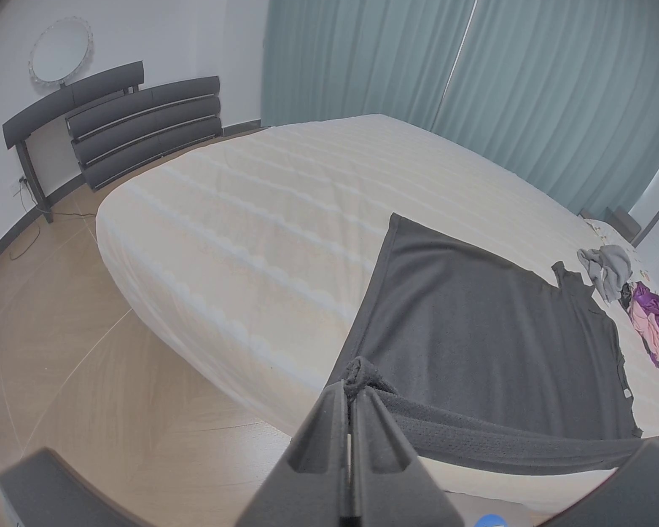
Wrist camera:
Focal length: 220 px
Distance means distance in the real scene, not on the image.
how far is it pixel (182, 257) to pixel (353, 354)
23.1 cm

At what distance from the camera does pixel (177, 128) appear?
137.6 cm

Pixel (353, 354) — depth?
19.2 cm

Less than 20 cm between the lens and pixel (278, 177)?
nope

How much is the distance from pixel (177, 128) to pixel (278, 177)?
172.1 cm

